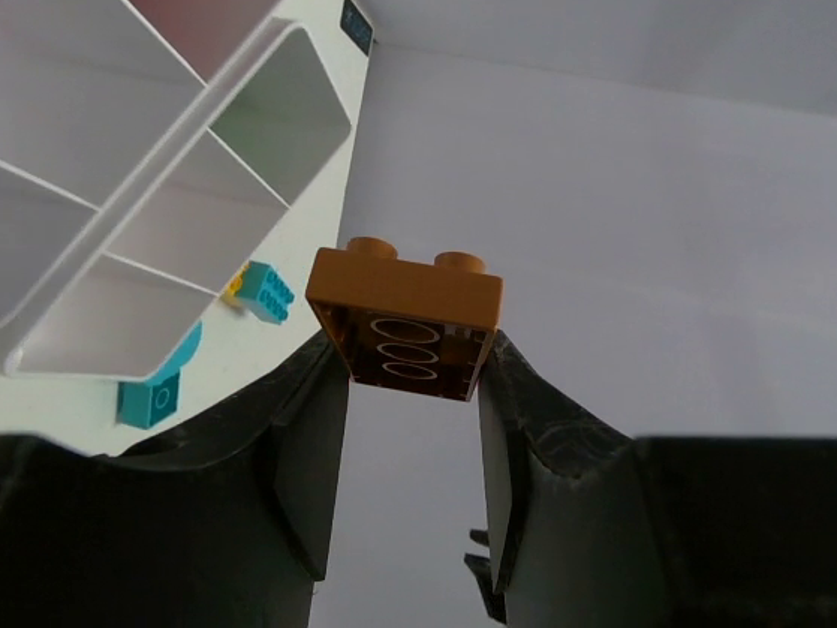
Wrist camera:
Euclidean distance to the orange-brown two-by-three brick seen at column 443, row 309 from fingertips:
6 centimeters
